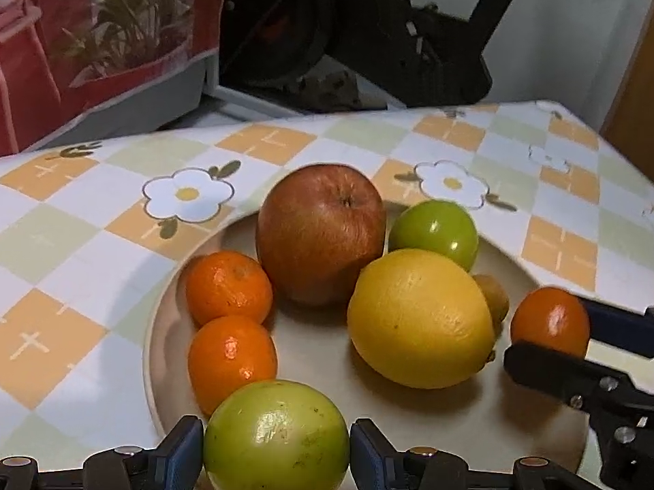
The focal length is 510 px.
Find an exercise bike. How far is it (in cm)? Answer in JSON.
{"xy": [285, 12], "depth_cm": 107.4}
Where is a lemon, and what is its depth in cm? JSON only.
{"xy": [418, 313], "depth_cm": 18.2}
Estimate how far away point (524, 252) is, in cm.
29.0
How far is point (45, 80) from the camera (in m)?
0.769
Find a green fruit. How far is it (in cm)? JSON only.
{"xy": [278, 439], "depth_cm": 13.4}
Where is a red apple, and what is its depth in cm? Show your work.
Location: (323, 218)
Edge pixels: (320, 164), (320, 305)
Apparent span = 305 - 164 = 141 px
True span ≈ 6.3 cm
Distance from the camera = focal length · true span / apparent span = 510 · 6.3 / 141 = 22.8 cm
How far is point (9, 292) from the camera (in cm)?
24.5
